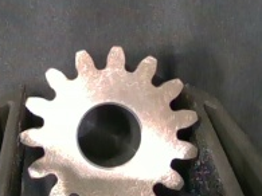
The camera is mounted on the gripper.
- For point [163, 182] and point [173, 3], which is farther from the camera?
- point [173, 3]
- For point [8, 31] and point [238, 154], which is farther from the camera?
- point [8, 31]
- For point [131, 63] and point [148, 182], which is farther from the camera?
- point [131, 63]
- Need depth of point [4, 173] from the camera.
- 3.4 inches
